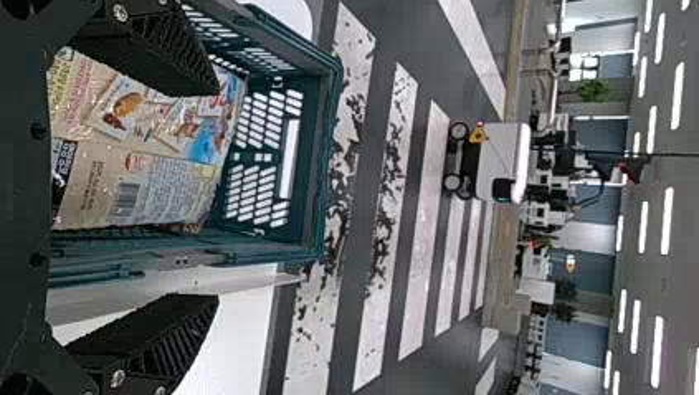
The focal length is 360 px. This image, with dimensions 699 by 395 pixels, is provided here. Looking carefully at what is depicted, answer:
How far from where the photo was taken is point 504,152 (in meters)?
3.293

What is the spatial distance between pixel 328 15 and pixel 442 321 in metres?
3.323

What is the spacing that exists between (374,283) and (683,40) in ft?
27.275

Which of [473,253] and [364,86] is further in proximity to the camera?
[473,253]

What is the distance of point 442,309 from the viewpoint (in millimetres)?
3895

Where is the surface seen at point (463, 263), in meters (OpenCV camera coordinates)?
(1.433, 0.831, 4.500)

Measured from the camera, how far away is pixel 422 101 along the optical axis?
2.945 m

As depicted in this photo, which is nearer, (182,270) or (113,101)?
(113,101)

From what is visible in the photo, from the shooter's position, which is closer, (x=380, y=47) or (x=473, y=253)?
(x=380, y=47)

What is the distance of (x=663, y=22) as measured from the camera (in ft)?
26.901

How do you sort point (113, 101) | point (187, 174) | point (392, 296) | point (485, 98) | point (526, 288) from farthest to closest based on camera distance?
point (526, 288) > point (485, 98) > point (392, 296) > point (187, 174) > point (113, 101)

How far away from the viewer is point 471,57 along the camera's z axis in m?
4.044

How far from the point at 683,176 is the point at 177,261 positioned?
8060 mm

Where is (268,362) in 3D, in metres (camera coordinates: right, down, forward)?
(-0.373, 0.764, 1.655)

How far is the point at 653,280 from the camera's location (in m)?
7.010

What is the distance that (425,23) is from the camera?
9.352ft

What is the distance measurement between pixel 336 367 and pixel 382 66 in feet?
6.255

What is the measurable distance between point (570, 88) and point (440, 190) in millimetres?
12159

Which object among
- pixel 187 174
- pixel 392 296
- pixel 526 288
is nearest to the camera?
pixel 187 174

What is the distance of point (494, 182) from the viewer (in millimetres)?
3309

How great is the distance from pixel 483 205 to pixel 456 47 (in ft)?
8.086

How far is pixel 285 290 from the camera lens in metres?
1.708

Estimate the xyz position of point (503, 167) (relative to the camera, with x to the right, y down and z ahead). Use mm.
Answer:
(1411, -274, 3276)
